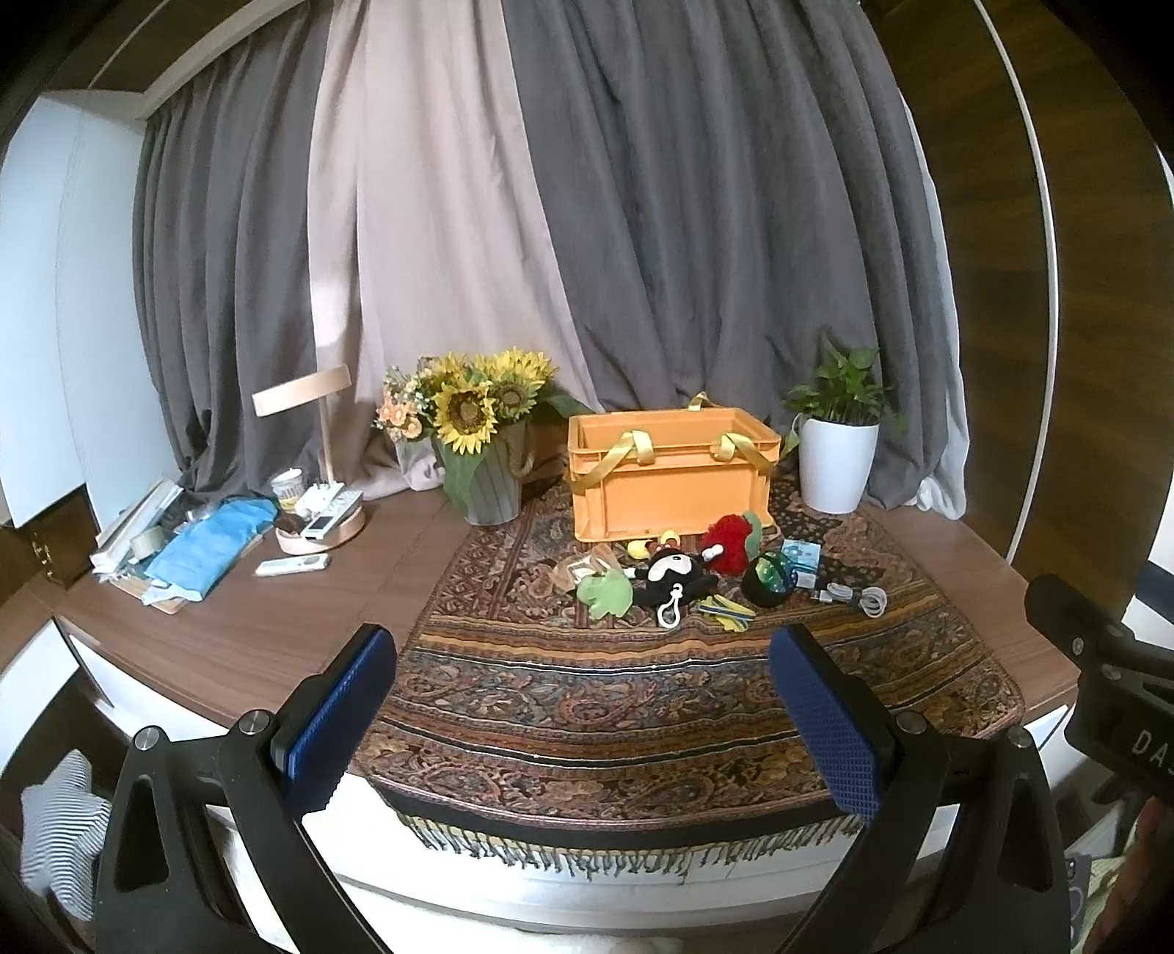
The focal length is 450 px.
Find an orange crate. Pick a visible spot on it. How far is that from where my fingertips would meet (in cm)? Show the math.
Where the fingertips would meet: pixel (581, 615), depth ≈ 13.1 cm
Orange crate: pixel (706, 465), depth ≈ 58.3 cm
Ahead = object depth - fingertip depth = 58.3 - 13.1 = 45.2 cm
Right of the fingertips ≈ 16.6 cm
Down from the fingertips ≈ -7.8 cm
Total distance = √(ahead² + right² + down²) = √(45.2² + 16.6² + (-7.8)²) = 48.8 cm
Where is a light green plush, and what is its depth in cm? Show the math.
Location: (605, 594)
Opposite edges: (584, 603), (632, 586)
Apparent size = √((632 - 584)² + (603 - 586)²) = 51 px
Real size ≈ 5.7 cm
Depth = focal length · real size / apparent size = 450 · 5.7 / 51 = 50.3 cm
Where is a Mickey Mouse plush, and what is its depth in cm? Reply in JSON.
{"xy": [679, 577], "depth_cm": 46.6}
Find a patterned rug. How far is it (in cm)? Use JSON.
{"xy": [532, 733], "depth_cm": 34.9}
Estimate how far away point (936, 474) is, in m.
0.625
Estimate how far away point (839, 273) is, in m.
0.577
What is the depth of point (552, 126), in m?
0.581
